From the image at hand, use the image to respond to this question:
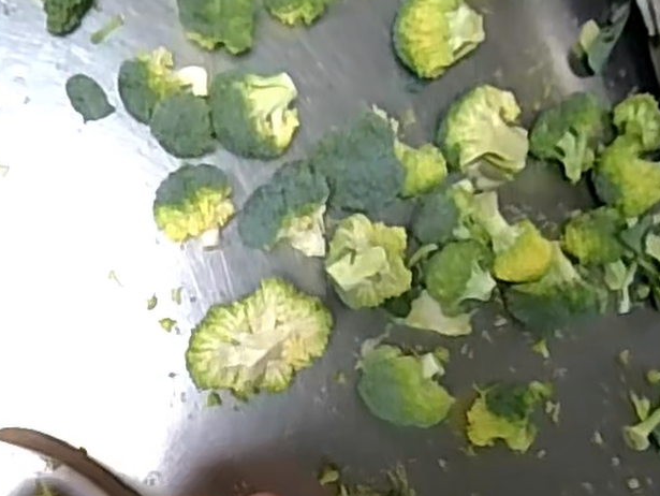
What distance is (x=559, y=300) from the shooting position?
49.3cm

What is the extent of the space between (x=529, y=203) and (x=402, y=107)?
10.6cm

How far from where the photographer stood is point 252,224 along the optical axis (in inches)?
18.35

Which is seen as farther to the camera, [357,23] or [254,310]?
[357,23]

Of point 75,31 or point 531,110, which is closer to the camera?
point 75,31

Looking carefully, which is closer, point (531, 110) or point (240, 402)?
point (240, 402)

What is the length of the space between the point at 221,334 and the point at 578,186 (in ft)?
0.833

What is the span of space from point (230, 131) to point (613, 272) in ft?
0.863

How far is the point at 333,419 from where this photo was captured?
1.629ft

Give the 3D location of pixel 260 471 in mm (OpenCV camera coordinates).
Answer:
(-42, 136, 483)

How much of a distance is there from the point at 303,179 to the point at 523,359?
0.191 meters

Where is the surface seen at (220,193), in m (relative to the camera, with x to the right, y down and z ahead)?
(-0.063, -0.031, 0.461)

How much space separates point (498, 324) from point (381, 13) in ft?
0.690

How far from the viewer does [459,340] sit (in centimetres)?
52.1

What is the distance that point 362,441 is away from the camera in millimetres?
499

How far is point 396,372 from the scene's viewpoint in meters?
0.477

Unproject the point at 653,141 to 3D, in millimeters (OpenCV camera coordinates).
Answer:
(204, -67, 536)

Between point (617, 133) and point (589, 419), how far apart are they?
0.615ft

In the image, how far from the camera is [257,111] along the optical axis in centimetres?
46.5

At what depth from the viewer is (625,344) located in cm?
54.5

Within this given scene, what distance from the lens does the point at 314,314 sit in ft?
1.496
